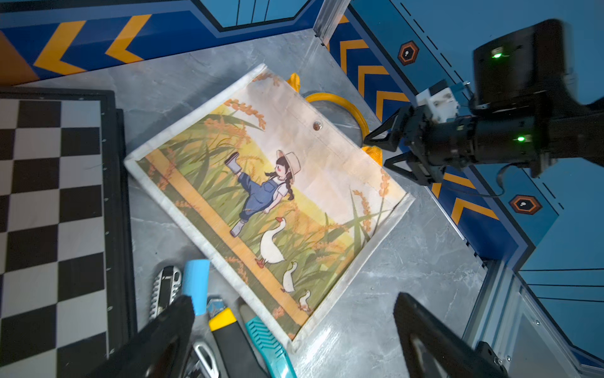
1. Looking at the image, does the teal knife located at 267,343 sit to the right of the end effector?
No.
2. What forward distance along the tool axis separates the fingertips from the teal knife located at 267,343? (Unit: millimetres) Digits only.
94
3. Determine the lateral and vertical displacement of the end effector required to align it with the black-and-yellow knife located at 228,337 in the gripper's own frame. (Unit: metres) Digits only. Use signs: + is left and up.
[0.082, -0.182]
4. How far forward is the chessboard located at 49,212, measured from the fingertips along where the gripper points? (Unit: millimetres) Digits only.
118
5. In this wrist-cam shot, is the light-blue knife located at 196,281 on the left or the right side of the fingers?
left
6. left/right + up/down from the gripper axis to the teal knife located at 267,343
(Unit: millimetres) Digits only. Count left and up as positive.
[37, -204]
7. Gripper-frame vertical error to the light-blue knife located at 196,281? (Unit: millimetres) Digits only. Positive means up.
-125
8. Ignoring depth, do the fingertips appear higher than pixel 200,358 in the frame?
Yes.
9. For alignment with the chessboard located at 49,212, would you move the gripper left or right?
left
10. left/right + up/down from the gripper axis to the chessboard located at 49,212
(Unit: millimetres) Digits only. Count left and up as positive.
[253, -32]
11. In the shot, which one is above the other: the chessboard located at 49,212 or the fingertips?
The chessboard located at 49,212.
